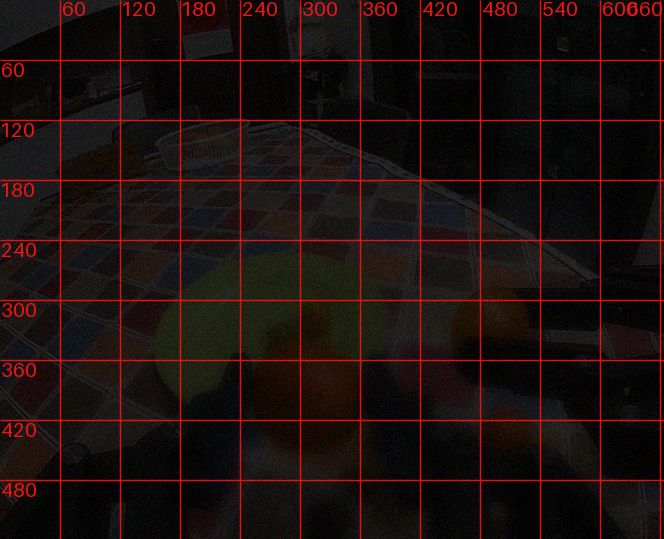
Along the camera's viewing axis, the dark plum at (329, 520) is 17 centimetres out.
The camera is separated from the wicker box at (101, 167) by 77 centimetres.
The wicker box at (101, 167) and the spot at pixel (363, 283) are 81 centimetres apart.
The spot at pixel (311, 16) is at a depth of 194 centimetres.
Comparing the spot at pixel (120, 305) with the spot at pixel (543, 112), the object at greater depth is the spot at pixel (543, 112).
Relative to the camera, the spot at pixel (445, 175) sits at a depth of 214 centimetres.
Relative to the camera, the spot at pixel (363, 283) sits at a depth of 36 centimetres.
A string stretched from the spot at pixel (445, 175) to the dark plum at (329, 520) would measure 222 centimetres.
